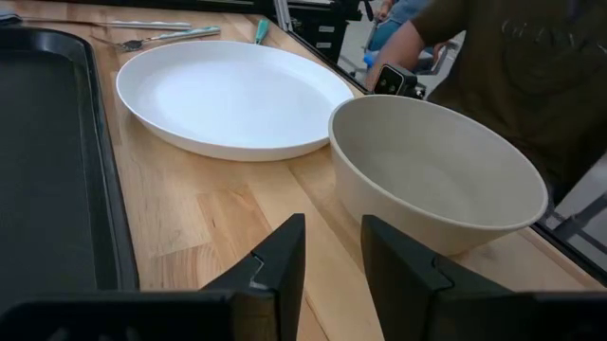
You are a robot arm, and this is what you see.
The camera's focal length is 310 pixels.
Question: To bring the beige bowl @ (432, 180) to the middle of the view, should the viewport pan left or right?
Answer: Right

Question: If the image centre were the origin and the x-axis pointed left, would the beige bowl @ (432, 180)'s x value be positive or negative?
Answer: Negative

